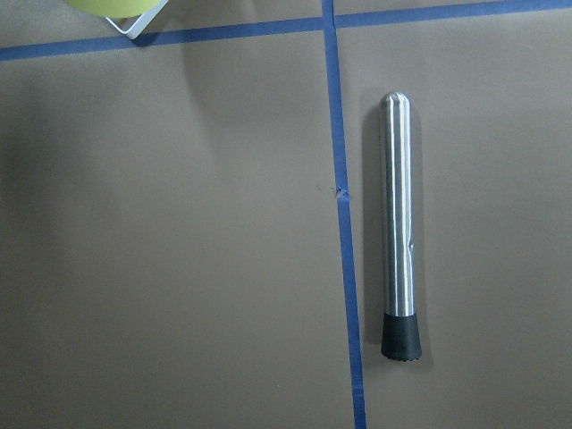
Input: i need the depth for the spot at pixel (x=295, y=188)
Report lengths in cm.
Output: I'd say 33.7cm.
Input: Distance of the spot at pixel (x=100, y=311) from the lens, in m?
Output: Maybe 0.345m.
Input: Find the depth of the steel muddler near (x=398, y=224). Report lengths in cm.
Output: 32.4cm from the camera.
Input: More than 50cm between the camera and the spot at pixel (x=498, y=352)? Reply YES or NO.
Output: NO
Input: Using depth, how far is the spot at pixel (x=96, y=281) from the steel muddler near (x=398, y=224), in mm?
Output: Roughly 248mm in a straight line.
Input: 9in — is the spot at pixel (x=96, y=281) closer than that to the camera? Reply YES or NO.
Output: NO
